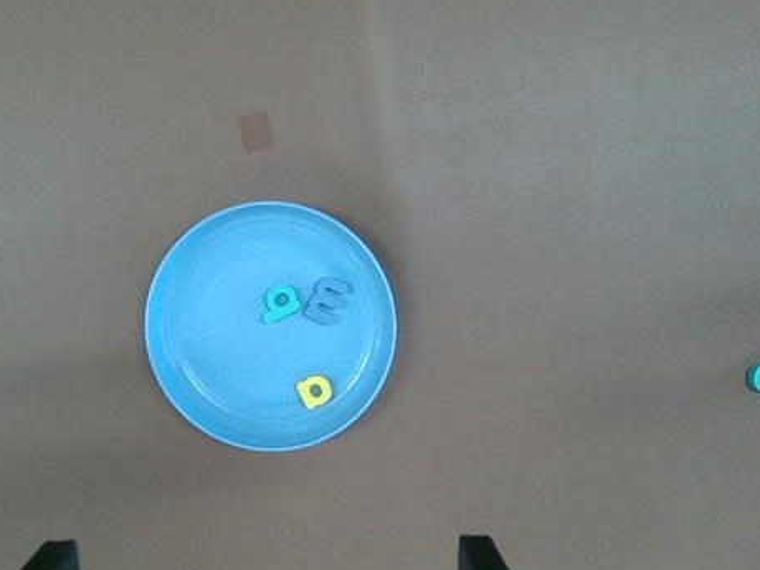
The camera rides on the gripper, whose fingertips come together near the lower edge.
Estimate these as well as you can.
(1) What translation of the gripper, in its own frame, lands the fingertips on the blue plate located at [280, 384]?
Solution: Left by 0.017 m, down by 0.032 m, forward by 0.362 m
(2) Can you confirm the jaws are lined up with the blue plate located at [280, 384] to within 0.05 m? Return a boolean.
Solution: True
